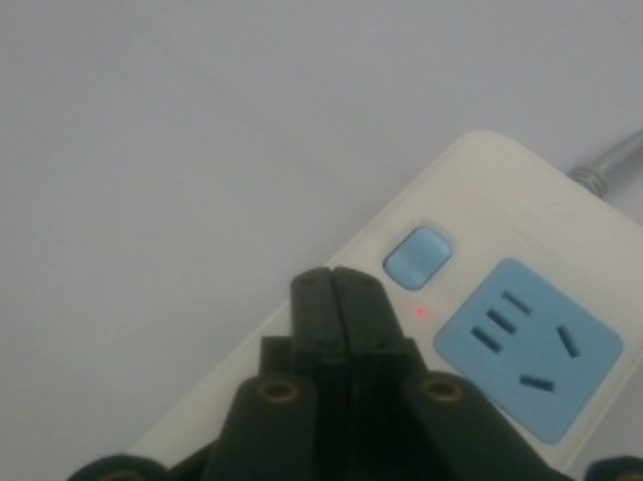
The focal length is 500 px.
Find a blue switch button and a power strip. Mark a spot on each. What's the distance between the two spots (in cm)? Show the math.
Blue switch button: at (418, 258), depth ≈ 12.6 cm
Power strip: at (533, 284), depth ≈ 12.4 cm
Difference across the image ≈ 2.9 cm
Depth difference = 12.6 - 12.4 = 0.2 cm
Total distance = sqrt(difference across the image^2 + depth difference^2) = sqrt(2.9^2 + 0.2^2) = 2.9 cm
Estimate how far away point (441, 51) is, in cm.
19.6
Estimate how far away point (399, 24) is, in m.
0.201
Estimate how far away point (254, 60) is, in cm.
19.0
